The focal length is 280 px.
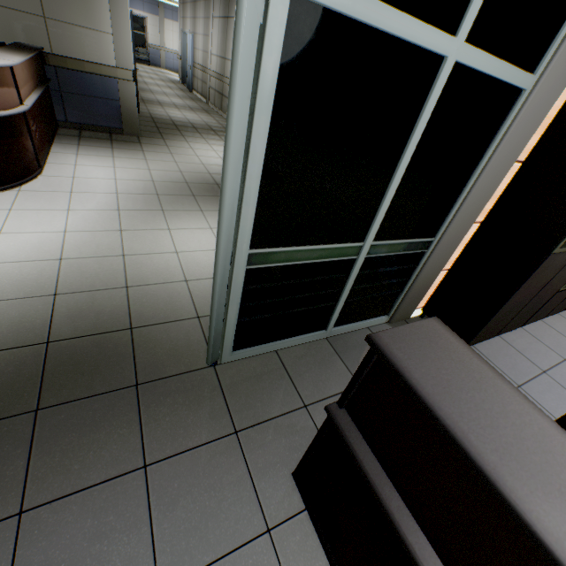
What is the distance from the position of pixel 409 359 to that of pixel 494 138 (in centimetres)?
187

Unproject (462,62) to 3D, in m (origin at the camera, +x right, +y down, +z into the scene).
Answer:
(0.87, -1.07, 1.38)

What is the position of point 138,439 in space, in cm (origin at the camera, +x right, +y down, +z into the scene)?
(-81, 88, 158)

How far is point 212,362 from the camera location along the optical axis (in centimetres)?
203

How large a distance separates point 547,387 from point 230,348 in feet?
9.62

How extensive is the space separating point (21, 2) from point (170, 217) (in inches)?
172

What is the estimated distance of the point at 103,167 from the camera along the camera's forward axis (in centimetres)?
436

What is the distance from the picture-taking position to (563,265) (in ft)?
7.77

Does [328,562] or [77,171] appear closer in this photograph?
[328,562]

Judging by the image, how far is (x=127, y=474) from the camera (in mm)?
1446

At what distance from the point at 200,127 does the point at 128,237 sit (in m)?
6.14

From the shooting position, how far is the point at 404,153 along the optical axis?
62.6 inches

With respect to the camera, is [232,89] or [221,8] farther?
[221,8]

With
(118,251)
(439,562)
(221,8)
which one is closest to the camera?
(439,562)

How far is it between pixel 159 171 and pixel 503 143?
4640 millimetres

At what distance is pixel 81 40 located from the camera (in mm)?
4820

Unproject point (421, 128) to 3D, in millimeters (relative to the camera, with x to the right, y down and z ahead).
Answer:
(744, -830, 1521)

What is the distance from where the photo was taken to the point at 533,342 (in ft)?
10.3

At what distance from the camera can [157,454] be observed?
1545 mm

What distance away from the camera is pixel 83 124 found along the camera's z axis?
5504 millimetres

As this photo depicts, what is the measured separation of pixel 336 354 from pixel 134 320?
5.41 feet

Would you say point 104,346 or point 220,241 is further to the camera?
point 104,346

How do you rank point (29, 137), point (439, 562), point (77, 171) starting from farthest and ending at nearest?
point (77, 171) → point (29, 137) → point (439, 562)
